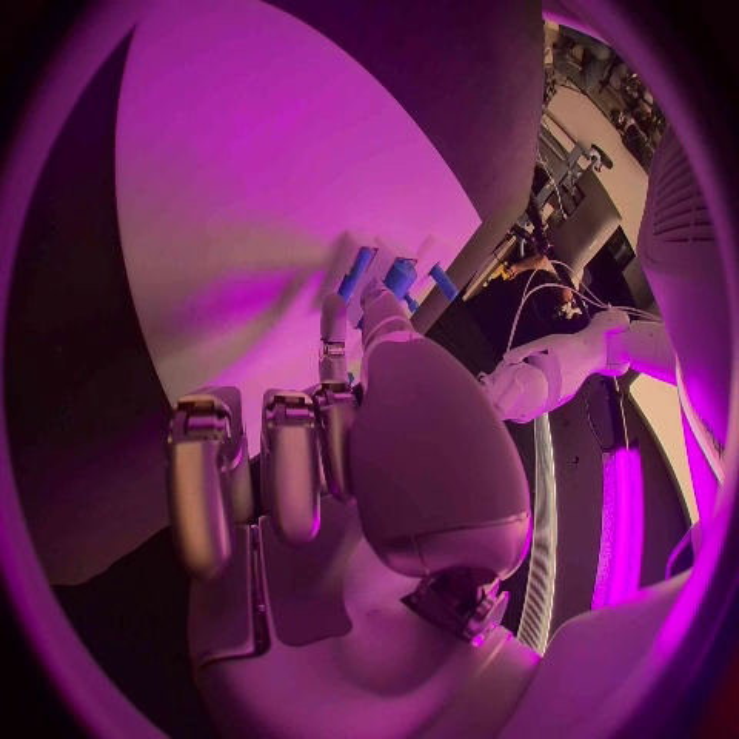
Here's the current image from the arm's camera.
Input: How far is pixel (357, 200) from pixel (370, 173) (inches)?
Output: 0.5 inches.
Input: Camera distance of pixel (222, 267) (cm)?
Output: 7.2 centimetres.
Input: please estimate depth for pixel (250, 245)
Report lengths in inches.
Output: 2.9 inches.
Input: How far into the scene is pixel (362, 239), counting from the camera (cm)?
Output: 11.4 centimetres.
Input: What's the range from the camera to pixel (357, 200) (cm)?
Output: 9.7 centimetres.
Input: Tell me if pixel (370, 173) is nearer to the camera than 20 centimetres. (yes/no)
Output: Yes.
